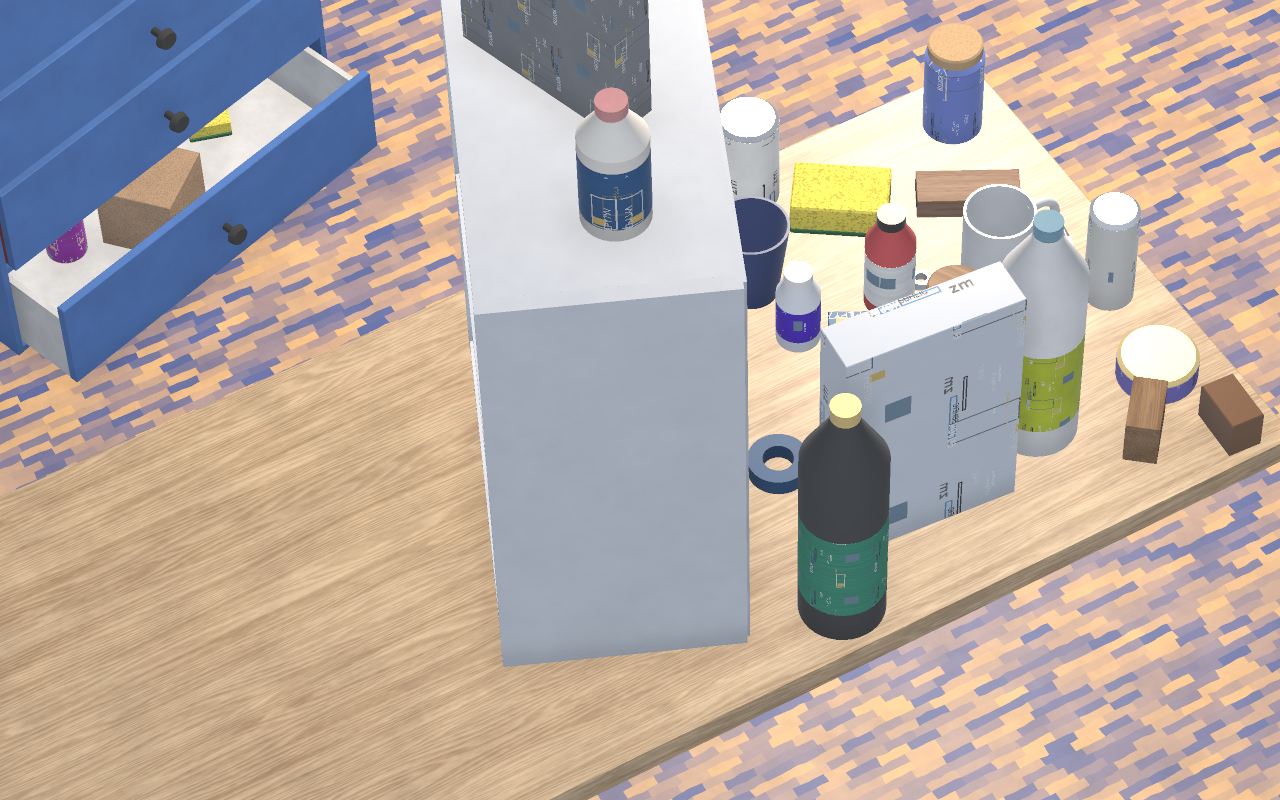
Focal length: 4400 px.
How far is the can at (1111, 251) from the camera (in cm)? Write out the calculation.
Real span ≈ 5.1 cm
Endpoints: (1086, 249), (1136, 253)
Span in pixels = sqrt((1136 - 1086)^2 + (253 - 249)^2) = 50 px
Distance = focal length * real span / span in pixels = 4400 * 5.1 / 50 = 448.8 cm
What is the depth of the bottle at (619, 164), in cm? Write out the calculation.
Real span ≈ 6.5 cm
Endpoints: (577, 166), (650, 163)
Span in pixels = sqrt((650 - 577)^2 + (166 - 163)^2) = 73 px
Distance = focal length * real span / span in pixels = 4400 * 6.5 / 73 = 391.8 cm
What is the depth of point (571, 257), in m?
3.95
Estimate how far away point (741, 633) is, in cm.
431.9
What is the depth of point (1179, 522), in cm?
532.7
